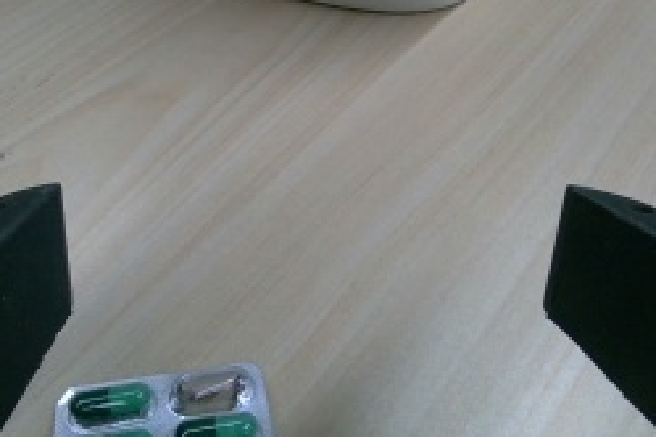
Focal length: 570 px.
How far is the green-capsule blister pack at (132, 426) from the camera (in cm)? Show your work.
Physical size ≈ 5.7 cm
Endpoints: (56, 426), (272, 426)
Apparent size = 272 - 56 = 216 px
Depth = focal length × physical size / apparent size = 570 × 5.7 / 216 = 15.0 cm
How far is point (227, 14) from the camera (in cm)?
23.7
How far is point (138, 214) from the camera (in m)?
0.188
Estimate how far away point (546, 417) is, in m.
0.161
